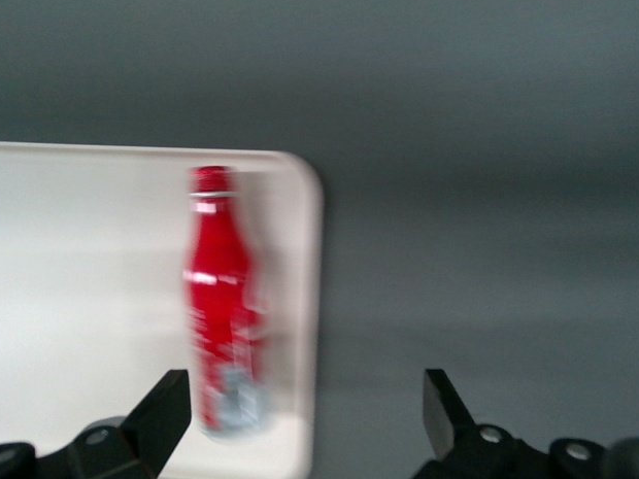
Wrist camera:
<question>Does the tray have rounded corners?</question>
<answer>Yes, the corner of the tray that can be seen is rounded.</answer>
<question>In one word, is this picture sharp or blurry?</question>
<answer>Blurry</answer>
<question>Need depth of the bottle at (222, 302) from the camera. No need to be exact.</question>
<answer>Around 27 centimetres.</answer>
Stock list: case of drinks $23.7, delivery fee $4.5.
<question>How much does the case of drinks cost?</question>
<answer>The case of drinks costs $23.7.</answer>
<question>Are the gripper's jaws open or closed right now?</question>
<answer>They are open</answer>
